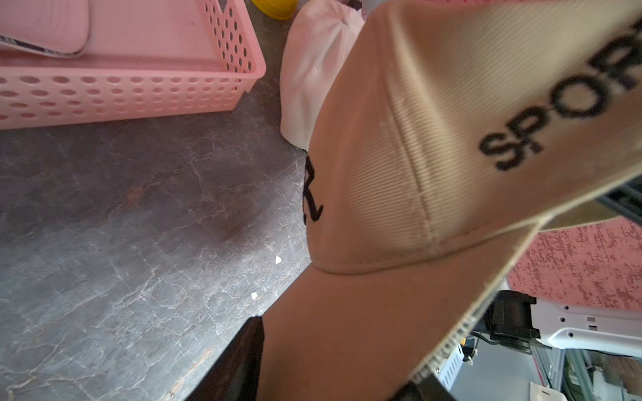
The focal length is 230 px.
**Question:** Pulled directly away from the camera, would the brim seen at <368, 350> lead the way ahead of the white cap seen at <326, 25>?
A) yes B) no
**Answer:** B

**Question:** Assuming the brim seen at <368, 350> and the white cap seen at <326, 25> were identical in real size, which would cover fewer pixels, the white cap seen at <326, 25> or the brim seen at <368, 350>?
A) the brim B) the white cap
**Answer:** B

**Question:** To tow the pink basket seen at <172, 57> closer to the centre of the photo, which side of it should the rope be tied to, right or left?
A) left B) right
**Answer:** B

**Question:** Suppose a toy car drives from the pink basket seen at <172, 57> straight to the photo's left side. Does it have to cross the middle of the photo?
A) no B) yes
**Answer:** A

